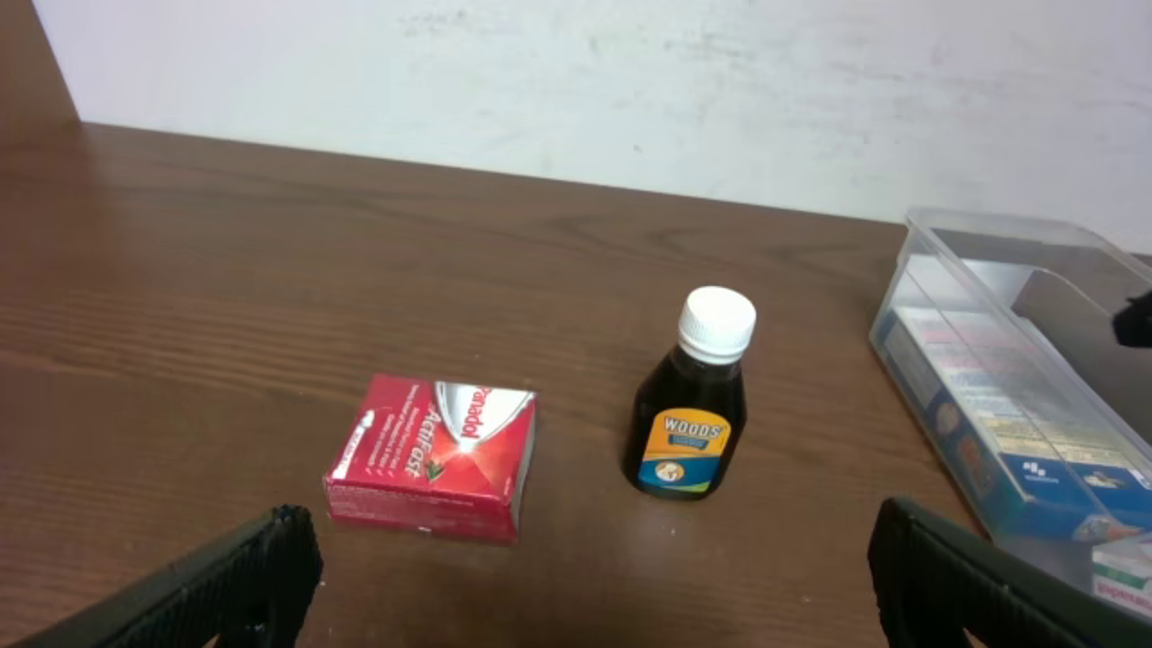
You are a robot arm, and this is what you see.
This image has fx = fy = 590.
Operator: How wide is the red box @ x=429, y=468 where the fingers would close on it?
[1] 5.0 centimetres
[2] 8.3 centimetres
[3] 1.8 centimetres
[4] 3.0 centimetres
Robot: [2] 8.3 centimetres
Operator: Width of the bottle @ x=690, y=414 please.
[1] 9.5 centimetres
[2] 6.5 centimetres
[3] 4.5 centimetres
[4] 3.1 centimetres
Robot: [3] 4.5 centimetres
Operator: Report the point-to-point distance between the bottle @ x=690, y=414 and the red box @ x=429, y=468.
[1] 20.6 centimetres
[2] 11.9 centimetres
[3] 35.5 centimetres
Robot: [2] 11.9 centimetres
